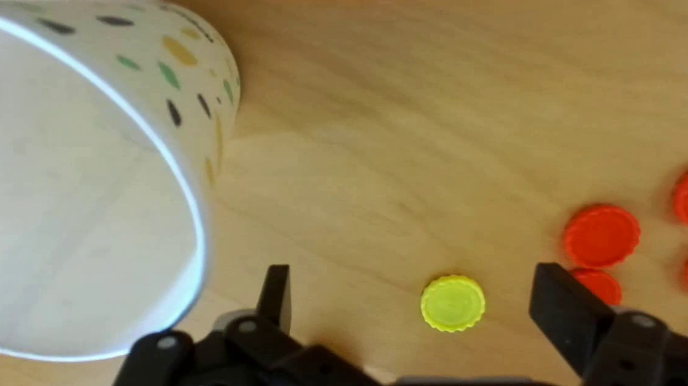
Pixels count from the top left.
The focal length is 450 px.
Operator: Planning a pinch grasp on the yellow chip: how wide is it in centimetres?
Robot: about 3.2 cm
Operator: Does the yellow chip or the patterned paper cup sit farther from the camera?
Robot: the yellow chip
